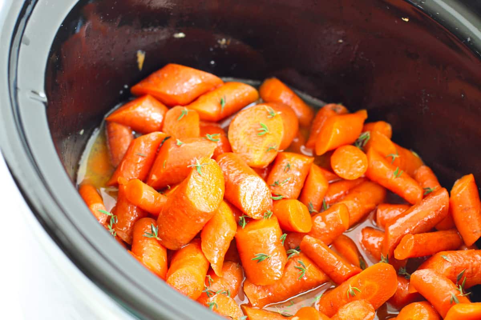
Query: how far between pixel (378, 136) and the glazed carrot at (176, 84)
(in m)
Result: 0.123
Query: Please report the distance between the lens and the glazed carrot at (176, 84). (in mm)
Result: 441
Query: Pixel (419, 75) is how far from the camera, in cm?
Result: 42.9
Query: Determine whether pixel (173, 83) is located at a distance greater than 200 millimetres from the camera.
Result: yes
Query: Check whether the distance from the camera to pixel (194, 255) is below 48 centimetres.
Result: yes
